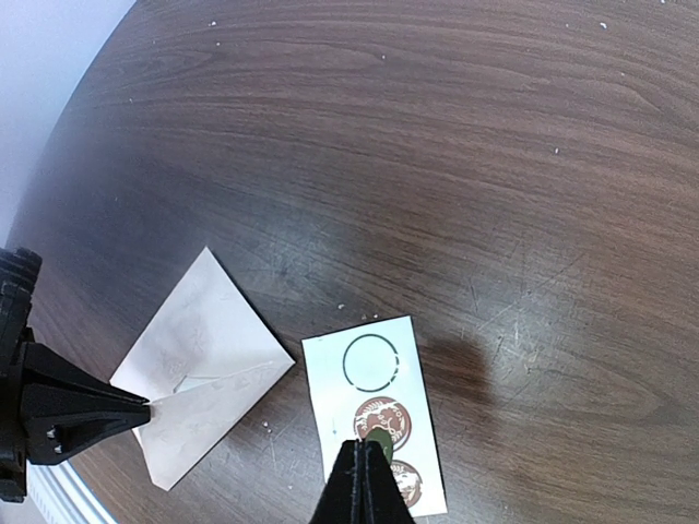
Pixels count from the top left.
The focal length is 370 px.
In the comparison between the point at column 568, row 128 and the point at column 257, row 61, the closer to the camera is the point at column 568, row 128.
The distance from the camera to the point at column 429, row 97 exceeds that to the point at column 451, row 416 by 55mm.
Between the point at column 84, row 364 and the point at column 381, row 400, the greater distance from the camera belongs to the point at column 84, row 364.
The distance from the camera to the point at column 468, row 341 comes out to 189mm.
